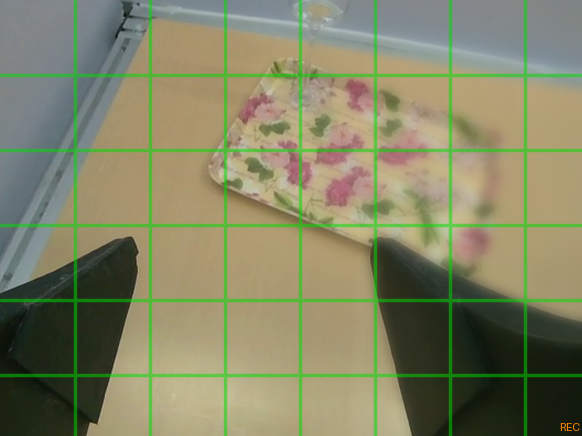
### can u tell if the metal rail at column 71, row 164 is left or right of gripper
left

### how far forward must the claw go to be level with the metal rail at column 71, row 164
10.0 inches

